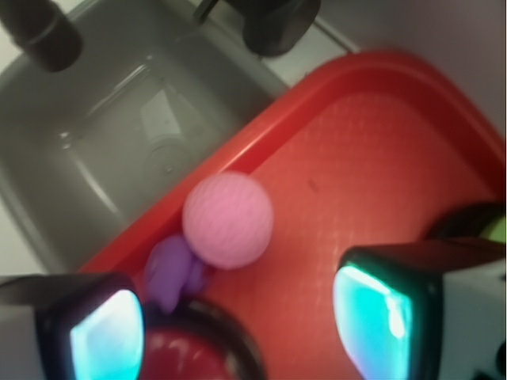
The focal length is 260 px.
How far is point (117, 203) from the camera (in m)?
0.209
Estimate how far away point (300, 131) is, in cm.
14.4
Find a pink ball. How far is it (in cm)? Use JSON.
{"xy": [227, 211], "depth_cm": 10.6}
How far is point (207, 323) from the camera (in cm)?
10.8
